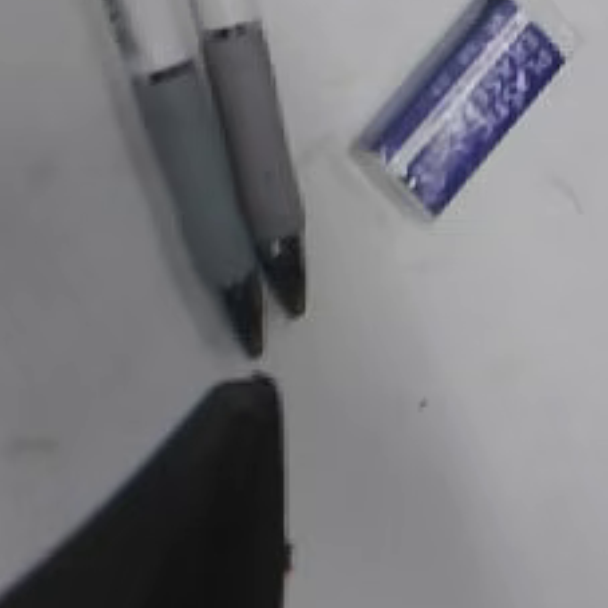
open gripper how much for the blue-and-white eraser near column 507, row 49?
2 centimetres

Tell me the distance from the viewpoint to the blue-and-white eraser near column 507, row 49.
25 centimetres

